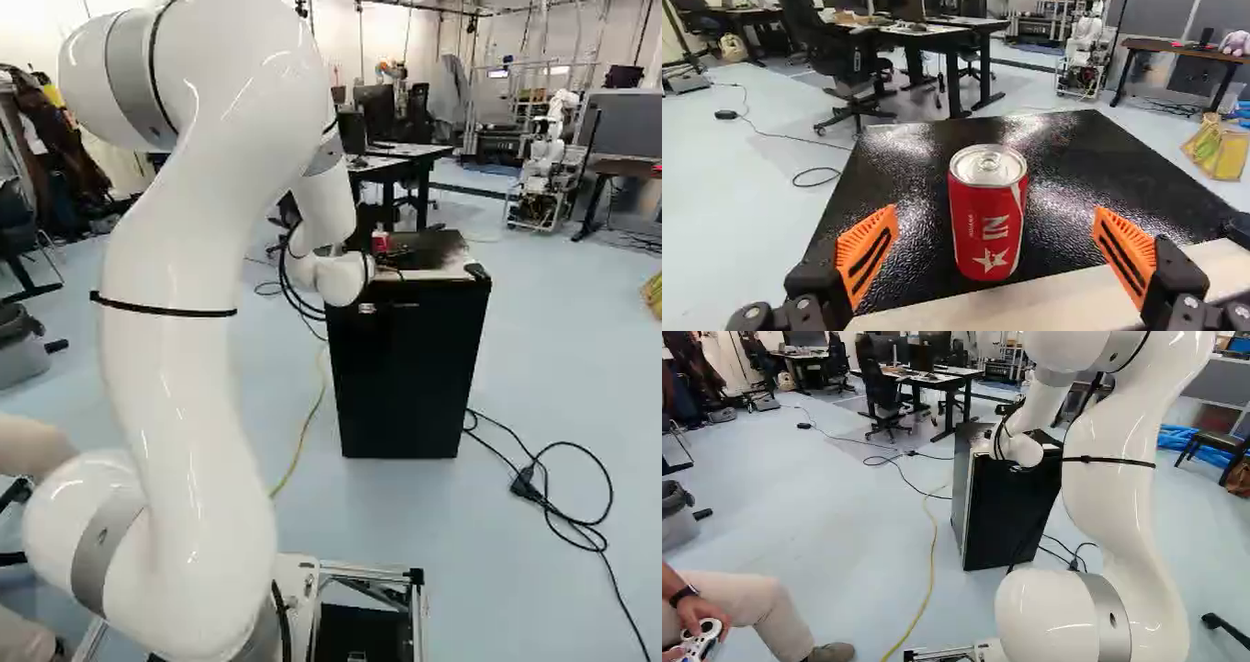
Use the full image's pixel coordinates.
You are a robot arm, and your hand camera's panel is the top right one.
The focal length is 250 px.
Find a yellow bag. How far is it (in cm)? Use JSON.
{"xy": [1220, 150], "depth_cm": 164.2}
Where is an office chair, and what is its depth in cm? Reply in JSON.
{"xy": [823, 39], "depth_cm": 156.8}
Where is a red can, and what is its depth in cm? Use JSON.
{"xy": [988, 217], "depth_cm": 17.2}
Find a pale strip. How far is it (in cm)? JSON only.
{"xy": [995, 325], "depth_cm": 18.2}
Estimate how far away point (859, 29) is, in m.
1.646
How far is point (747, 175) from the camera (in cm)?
153.5
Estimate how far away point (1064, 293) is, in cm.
20.3
